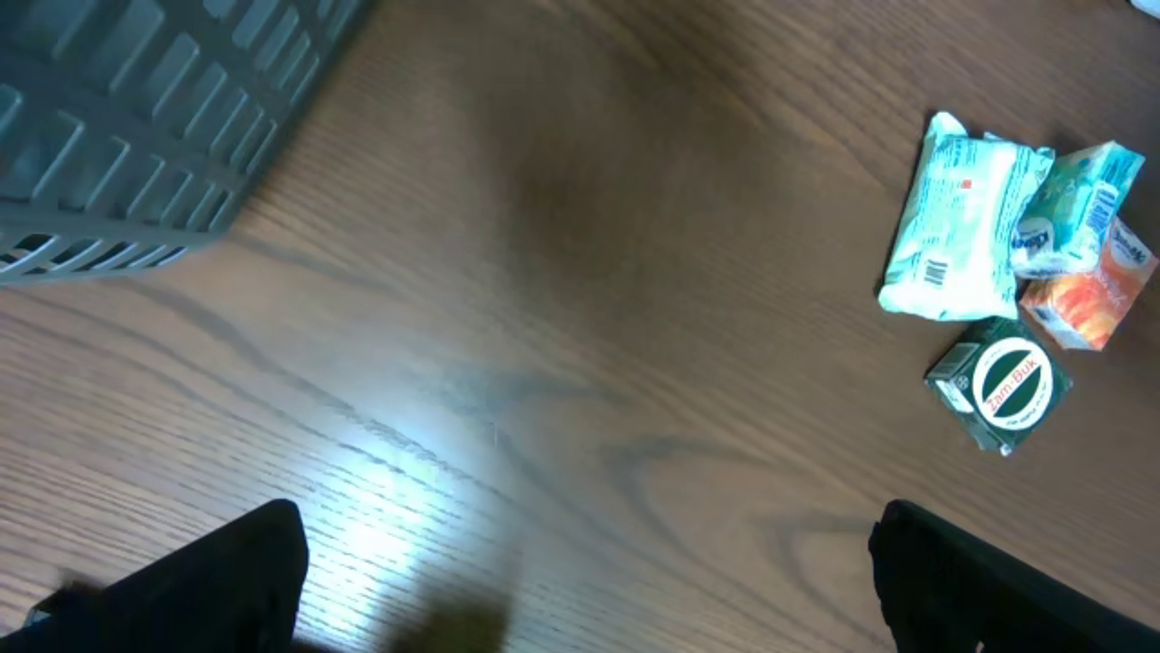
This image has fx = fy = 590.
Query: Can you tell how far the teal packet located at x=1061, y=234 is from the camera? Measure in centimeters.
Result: Roughly 33.1 centimeters
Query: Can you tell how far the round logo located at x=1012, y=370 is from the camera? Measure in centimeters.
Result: Roughly 35.4 centimeters
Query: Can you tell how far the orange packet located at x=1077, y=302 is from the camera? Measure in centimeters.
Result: Roughly 35.3 centimeters
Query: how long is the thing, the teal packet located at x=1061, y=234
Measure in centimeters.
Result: Roughly 8.0 centimeters
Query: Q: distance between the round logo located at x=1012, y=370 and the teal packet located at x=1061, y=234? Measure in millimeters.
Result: Roughly 83 millimeters
